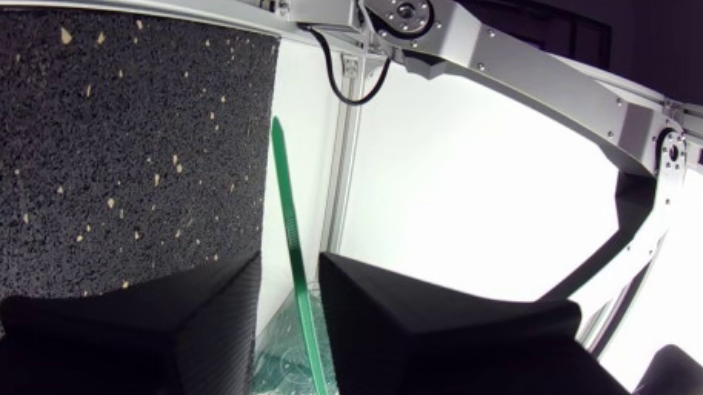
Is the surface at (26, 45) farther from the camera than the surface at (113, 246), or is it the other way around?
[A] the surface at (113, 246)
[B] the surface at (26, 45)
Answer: A
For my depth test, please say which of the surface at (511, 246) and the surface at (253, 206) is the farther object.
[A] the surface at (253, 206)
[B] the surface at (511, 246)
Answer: B
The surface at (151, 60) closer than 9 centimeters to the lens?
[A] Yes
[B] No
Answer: B
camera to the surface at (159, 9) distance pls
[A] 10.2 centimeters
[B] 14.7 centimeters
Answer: B
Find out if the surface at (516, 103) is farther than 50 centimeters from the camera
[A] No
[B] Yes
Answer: B
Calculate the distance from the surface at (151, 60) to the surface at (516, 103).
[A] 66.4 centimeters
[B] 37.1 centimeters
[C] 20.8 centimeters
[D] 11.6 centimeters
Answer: A
